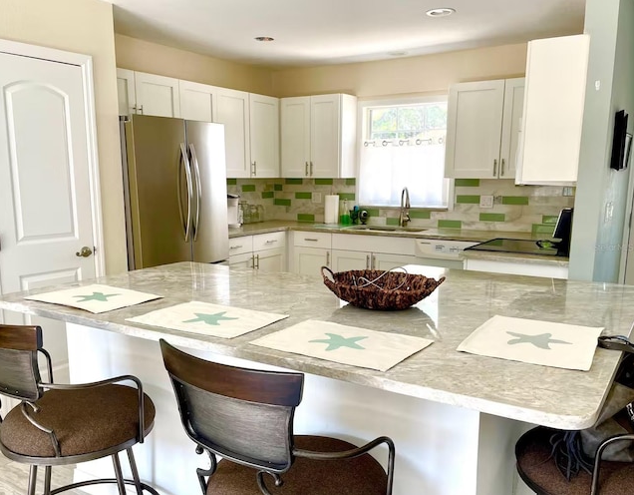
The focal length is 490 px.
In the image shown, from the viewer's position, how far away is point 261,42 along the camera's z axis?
410 centimetres

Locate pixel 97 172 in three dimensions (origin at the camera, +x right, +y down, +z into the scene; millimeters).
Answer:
(-1411, -483, 3167)

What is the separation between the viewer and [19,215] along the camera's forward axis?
281cm

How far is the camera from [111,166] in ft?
10.7

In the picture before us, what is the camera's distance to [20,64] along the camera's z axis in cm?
273

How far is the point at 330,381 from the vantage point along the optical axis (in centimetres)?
148

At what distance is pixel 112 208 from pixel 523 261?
267 cm

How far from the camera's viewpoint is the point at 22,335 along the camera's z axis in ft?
4.36

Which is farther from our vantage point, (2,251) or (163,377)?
(2,251)

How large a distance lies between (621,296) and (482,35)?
107 inches

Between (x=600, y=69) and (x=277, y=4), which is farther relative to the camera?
(x=277, y=4)

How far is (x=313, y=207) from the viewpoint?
532 cm

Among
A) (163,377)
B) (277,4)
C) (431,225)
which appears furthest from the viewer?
(431,225)

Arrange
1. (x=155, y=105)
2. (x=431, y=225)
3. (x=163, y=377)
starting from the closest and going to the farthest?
(x=163, y=377)
(x=155, y=105)
(x=431, y=225)

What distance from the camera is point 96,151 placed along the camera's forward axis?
315 centimetres

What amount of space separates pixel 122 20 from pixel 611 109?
3.15 m

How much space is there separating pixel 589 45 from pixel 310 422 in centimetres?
224

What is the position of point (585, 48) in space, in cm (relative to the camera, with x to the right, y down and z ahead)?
(128, -95, 236)

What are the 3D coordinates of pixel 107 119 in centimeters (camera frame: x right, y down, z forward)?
(-137, -84, 322)

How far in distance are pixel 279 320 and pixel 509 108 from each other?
3225mm

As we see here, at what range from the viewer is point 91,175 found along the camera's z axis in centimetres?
314

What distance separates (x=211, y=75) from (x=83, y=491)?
12.1 feet

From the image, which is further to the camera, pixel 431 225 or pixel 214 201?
pixel 431 225
